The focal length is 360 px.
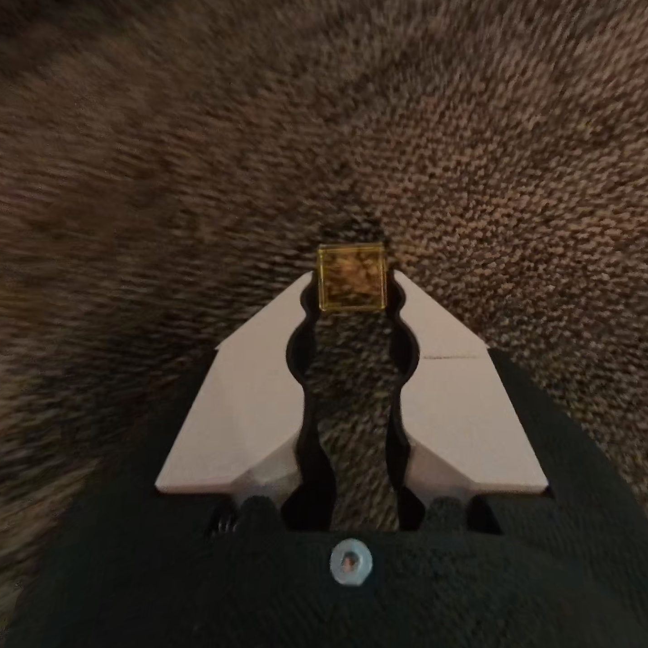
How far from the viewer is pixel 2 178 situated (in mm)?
271

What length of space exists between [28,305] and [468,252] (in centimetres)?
30.8

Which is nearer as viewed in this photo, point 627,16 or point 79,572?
point 79,572

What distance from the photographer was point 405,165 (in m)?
0.245

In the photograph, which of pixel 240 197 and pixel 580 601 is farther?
pixel 240 197

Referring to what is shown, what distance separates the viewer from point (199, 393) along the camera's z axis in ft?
0.282

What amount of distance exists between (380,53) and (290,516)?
1.058 ft

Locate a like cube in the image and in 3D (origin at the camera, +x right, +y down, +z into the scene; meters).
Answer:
[351,280], at (0.011, -0.016, 0.131)

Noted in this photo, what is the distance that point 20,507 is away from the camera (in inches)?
10.90

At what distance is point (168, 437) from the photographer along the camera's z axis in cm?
7.6

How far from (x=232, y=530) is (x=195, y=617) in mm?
20

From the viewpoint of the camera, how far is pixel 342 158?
0.249 metres

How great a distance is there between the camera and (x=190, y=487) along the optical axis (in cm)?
6.7

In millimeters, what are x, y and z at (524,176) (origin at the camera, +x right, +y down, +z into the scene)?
(140, -103, 238)

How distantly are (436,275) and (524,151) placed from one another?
106 millimetres

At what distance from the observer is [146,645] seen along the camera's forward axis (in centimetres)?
4.7

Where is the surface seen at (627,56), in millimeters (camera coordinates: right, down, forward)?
(213, -187, 228)
